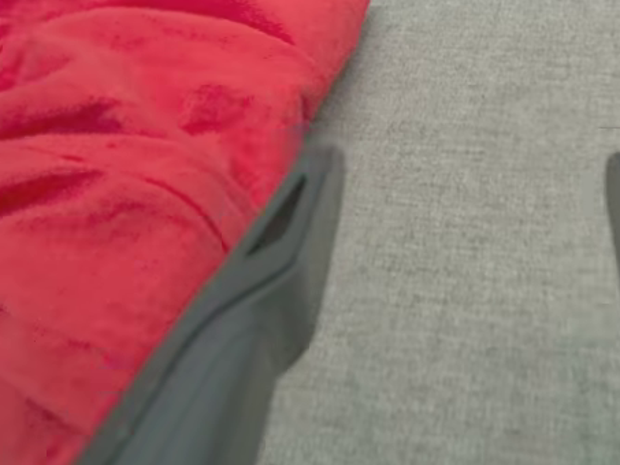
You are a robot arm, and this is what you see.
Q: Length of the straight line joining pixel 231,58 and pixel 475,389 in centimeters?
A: Roughly 10.7 centimetres
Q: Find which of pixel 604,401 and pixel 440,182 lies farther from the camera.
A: Pixel 440,182
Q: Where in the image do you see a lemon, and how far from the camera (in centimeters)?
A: Not found
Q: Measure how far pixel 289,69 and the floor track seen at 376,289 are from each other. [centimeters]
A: Not found
